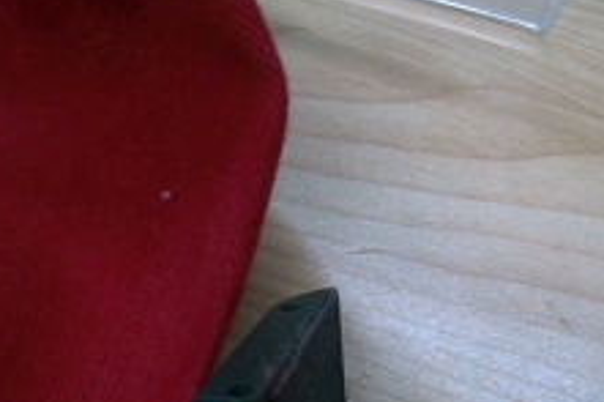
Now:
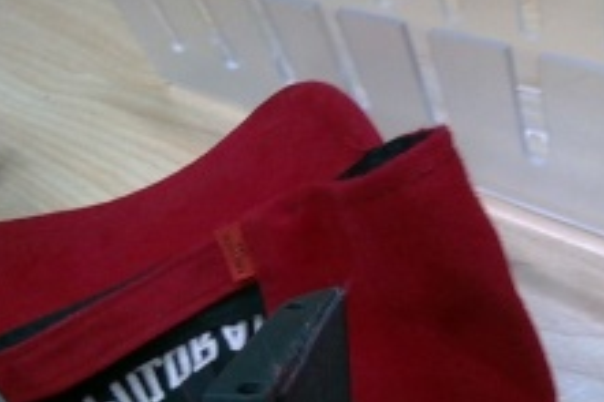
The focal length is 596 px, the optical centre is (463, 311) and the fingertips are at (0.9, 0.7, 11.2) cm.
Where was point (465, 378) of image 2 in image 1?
[184, 116]
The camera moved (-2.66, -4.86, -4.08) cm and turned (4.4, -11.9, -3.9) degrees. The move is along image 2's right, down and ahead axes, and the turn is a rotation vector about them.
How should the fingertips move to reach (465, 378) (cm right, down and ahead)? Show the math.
Same point in image 1: (184, 116)
Lens distortion: small
Without the rotation = (184, 116) rotated by (-4.4, 11.9, 3.9) degrees = (338, 164)
Disparity in y = 164 − 378 = -214 px
Pixels from centre = 164 − 311 = -147 px
Depth = (focal length × move down − pixels from centre × move ahead) / disparity = (596 × (-4.86) − (-147) × (-4.08)) / (-214) = (-2896.56 − 599.76) / (-214) = -3496.32 / (-214) = 16.3 cm
Right of the camera = (x − centre x) × depth / focal length = (465 − 463) × 16.3 / 596 = 0.1 cm
Down from the camera = (y − centre y) × depth / focal length = (378 − 311) × 16.3 / 596 = 1.8 cm
Offset = (right, down, depth) − fingertips = (0.1, 1.8, 16.3) − (0.9, 0.7, 11.2) = (-0.8, 1.1, 5.1) cm
Is that point where the fingertips would close? no
